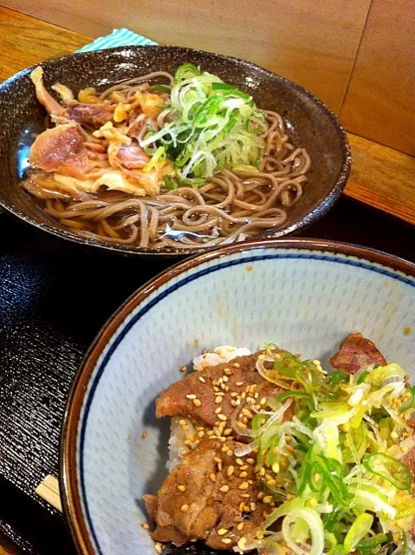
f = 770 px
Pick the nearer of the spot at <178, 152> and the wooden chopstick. Going with the wooden chopstick.
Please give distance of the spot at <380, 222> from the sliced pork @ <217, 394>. approx 207 mm
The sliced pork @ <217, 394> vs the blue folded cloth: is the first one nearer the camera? yes
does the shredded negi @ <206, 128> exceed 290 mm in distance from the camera yes
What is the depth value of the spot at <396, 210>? Looks like 450 mm.
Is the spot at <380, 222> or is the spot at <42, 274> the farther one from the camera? The spot at <380, 222>.
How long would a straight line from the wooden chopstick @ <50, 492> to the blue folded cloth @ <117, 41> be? Roughly 368 mm in a straight line.
